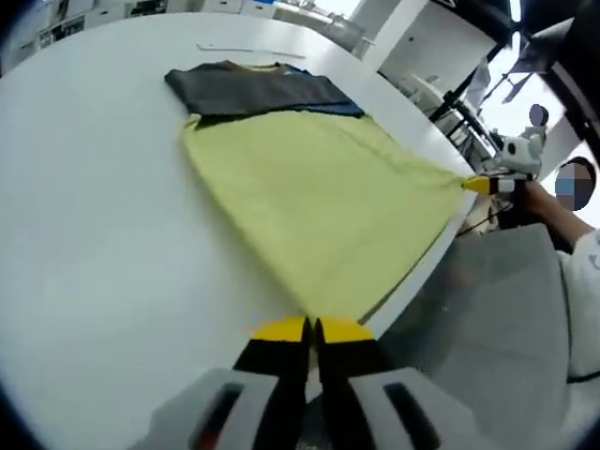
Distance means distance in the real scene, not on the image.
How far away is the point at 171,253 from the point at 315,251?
11.4cm

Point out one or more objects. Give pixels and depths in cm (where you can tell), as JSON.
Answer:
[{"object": "white tabletop", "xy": [99, 218]}, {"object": "yellow garment", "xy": [313, 196], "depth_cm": 22.5}, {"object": "dark cloth", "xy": [250, 87], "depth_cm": 29.5}]

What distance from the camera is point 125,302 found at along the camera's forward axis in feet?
0.371

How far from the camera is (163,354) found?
4.24 inches

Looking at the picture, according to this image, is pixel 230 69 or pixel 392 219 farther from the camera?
pixel 230 69

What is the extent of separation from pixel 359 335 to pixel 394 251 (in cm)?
15.2

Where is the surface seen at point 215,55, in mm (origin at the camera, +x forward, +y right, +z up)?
(342, -178, 346)

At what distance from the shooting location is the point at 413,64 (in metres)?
3.427

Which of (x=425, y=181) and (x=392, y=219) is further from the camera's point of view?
(x=425, y=181)

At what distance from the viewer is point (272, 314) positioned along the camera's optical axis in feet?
0.499

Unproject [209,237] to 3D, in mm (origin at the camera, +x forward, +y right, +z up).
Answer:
(164, -70, -10)

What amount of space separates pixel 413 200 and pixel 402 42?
5321 mm

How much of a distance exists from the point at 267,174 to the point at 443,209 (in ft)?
0.894

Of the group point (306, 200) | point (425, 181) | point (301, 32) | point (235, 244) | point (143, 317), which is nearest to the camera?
point (143, 317)

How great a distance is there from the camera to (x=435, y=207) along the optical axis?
0.302 meters

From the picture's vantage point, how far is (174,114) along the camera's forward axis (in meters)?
0.218

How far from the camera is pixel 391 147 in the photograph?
36.2cm

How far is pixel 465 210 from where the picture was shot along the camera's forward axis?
390 millimetres
